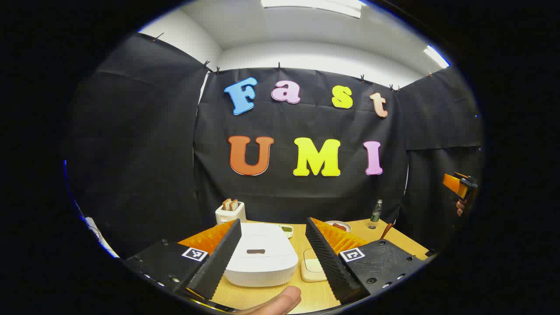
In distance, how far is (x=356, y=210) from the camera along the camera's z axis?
86.1 cm

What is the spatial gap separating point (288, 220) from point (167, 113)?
110.5cm

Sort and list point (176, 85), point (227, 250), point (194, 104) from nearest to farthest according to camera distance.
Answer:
point (227, 250), point (176, 85), point (194, 104)

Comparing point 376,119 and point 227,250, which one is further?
point 376,119

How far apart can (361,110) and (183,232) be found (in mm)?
1637

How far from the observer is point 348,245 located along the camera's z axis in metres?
0.071

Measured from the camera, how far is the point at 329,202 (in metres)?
0.863

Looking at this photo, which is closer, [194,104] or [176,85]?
[176,85]

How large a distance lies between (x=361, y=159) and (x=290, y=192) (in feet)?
1.832

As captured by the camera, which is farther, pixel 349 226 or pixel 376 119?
pixel 376 119

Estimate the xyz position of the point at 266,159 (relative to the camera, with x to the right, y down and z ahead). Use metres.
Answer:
(-0.081, -0.005, 0.885)

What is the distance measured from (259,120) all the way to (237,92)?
312 mm

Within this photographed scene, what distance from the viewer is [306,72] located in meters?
0.885

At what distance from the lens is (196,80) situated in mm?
742

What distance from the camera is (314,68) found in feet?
2.927

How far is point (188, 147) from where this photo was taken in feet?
2.578

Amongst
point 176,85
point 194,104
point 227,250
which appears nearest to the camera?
point 227,250

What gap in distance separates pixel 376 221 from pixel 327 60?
147.6cm

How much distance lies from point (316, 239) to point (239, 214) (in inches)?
25.36

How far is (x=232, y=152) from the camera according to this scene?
2.881ft

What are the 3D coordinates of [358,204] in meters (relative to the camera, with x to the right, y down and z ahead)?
(0.588, 0.370, 0.861)

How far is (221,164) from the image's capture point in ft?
2.840

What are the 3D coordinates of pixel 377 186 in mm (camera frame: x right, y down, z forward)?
(746, 231, 855)
